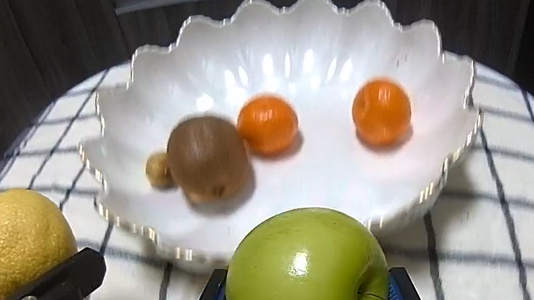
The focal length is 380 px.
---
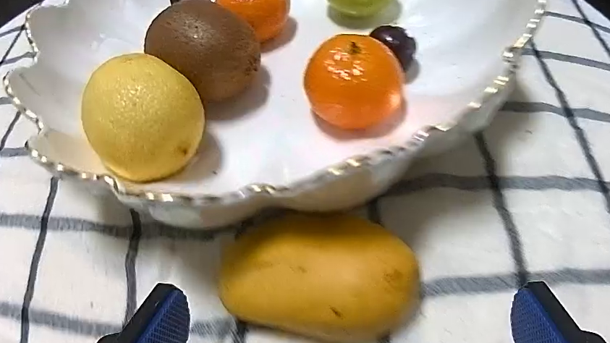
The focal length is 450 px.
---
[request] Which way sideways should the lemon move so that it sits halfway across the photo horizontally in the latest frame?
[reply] Right.
